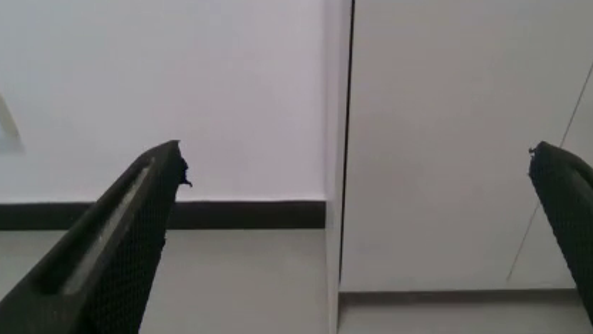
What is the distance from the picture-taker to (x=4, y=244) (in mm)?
816

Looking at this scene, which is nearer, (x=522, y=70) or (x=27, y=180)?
(x=522, y=70)

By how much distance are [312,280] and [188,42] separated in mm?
408

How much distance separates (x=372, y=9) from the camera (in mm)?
368

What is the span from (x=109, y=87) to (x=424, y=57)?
47.7cm

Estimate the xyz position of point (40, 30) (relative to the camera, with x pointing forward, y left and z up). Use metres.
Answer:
(0.637, 0.342, 0.182)

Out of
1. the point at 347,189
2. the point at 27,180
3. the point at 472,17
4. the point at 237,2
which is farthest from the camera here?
the point at 27,180

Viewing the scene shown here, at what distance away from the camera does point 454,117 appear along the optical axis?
432 mm

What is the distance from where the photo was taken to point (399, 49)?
1.278 feet

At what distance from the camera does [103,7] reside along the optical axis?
0.619 meters

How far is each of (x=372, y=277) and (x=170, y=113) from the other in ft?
1.254

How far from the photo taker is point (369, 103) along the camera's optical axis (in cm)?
42.0

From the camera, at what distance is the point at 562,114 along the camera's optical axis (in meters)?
0.432

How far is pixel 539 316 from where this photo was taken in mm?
680

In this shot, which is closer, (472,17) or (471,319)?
(472,17)

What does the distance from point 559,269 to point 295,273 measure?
15.29 inches

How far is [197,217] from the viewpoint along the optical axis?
0.808 metres

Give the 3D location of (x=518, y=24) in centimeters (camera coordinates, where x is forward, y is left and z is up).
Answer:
(37.9, -18.6, 11.9)

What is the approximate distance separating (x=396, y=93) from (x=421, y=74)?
0.087ft

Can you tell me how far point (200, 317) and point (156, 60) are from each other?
1.257 feet

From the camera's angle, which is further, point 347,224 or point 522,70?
point 347,224

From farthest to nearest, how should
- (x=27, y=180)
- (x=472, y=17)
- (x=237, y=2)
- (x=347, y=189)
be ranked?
(x=27, y=180) → (x=237, y=2) → (x=347, y=189) → (x=472, y=17)

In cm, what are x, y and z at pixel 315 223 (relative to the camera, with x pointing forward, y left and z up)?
(82.0, -3.4, -9.9)
